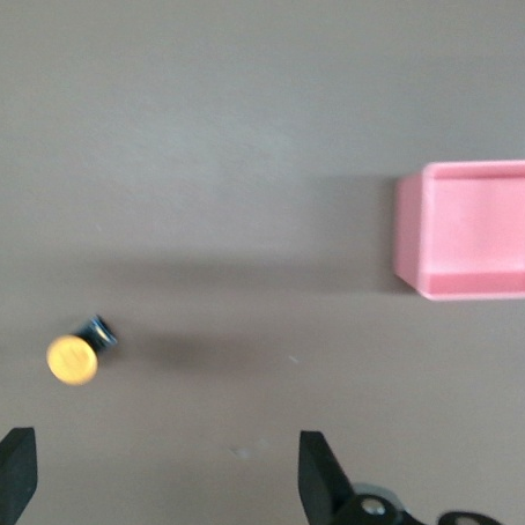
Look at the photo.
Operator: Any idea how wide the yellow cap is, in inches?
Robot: 1.7
